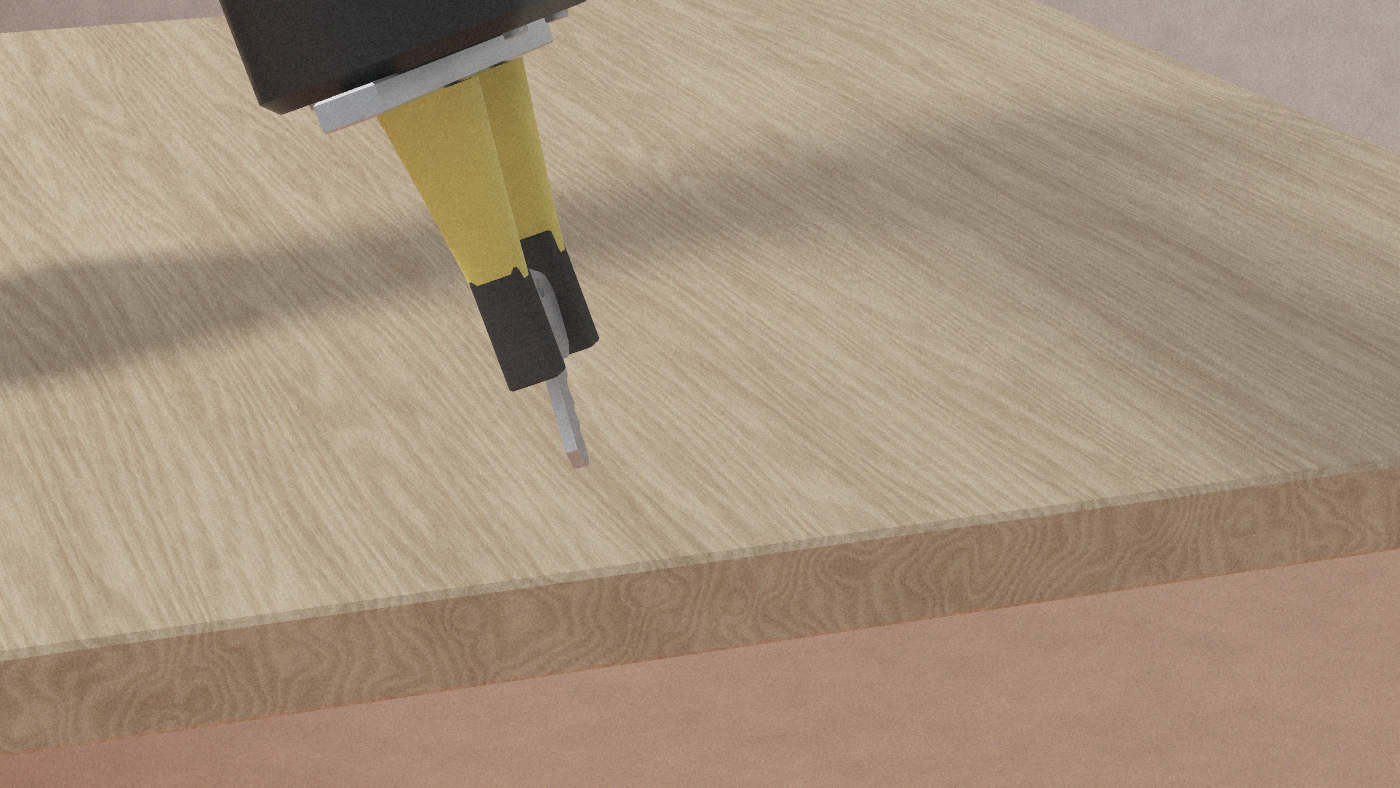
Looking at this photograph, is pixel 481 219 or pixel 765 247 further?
pixel 765 247

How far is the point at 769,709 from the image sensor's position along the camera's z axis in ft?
8.957

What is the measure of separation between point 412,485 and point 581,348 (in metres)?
0.266

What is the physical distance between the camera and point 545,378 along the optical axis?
0.617 meters

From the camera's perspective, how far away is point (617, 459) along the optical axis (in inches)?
36.33

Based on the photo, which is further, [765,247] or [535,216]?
[765,247]

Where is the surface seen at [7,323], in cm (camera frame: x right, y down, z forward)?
(-23.3, -2.4, 105.7)

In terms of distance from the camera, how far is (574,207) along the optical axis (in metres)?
1.194

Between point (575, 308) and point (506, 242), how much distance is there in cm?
3.7

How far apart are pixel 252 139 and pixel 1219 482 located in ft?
1.765

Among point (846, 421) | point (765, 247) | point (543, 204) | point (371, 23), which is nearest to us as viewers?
point (371, 23)

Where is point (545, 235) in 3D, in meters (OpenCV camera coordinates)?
(-0.032, -0.032, 0.643)

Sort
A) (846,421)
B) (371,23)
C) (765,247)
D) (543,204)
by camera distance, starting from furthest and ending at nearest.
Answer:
(765,247) → (846,421) → (543,204) → (371,23)

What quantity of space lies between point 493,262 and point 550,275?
3.2cm

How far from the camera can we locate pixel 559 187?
1222mm

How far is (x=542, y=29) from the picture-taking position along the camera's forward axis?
0.683 m

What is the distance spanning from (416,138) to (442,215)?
1.6 centimetres

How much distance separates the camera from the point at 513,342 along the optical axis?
0.617m

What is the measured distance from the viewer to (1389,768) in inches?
102.62

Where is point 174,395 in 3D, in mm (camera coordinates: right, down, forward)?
(-164, 0, 983)

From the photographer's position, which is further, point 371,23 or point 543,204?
point 543,204

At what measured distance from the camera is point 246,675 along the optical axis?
81.3cm
